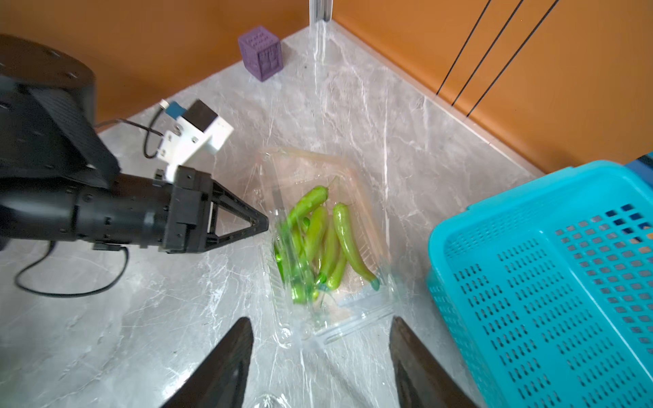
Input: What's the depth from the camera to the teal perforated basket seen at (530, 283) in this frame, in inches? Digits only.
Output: 11.7
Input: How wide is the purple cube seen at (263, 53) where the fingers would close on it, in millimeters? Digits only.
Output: 79
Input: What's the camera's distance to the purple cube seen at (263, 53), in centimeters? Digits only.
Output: 41.1
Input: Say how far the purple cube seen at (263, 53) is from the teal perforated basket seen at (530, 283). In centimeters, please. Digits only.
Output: 52.4
